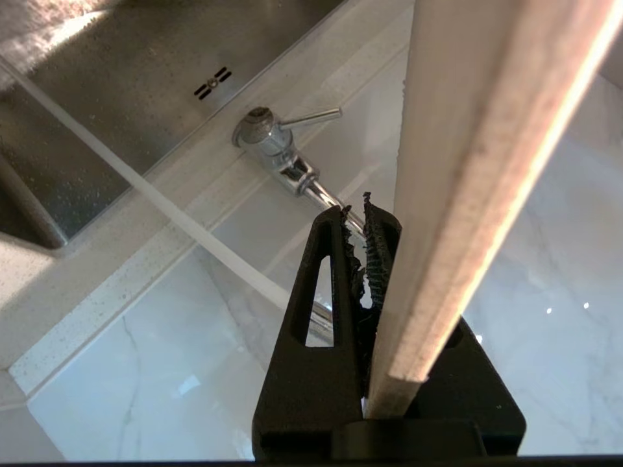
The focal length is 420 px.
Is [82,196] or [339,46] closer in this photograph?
[82,196]

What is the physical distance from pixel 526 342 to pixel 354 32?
465 millimetres

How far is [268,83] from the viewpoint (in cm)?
50.4

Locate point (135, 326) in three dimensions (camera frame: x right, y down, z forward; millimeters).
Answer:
(-224, 118, 528)

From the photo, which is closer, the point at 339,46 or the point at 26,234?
the point at 26,234

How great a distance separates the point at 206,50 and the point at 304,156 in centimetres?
17.6

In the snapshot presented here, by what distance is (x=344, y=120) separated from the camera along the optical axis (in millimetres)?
591

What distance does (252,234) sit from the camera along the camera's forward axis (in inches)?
21.64

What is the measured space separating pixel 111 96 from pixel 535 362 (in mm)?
607

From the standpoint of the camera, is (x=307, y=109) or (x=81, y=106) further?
(x=307, y=109)

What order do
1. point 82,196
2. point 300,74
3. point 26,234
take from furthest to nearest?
1. point 300,74
2. point 82,196
3. point 26,234

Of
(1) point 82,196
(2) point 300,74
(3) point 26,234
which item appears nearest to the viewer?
(3) point 26,234

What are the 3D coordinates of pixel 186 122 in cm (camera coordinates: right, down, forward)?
(-14.8, -13.1, 49.1)

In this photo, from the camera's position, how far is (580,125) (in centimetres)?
58.0

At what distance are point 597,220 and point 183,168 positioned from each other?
540 millimetres

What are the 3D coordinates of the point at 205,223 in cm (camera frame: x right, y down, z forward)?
(-14.0, -1.3, 54.8)

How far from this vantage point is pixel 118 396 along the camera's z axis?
20.01 inches

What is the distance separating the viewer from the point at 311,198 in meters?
0.51

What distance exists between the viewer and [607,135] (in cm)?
57.6

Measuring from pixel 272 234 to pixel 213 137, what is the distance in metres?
0.14

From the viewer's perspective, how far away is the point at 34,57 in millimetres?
485

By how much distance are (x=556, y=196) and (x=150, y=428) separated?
0.60 meters

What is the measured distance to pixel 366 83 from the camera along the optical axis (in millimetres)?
609
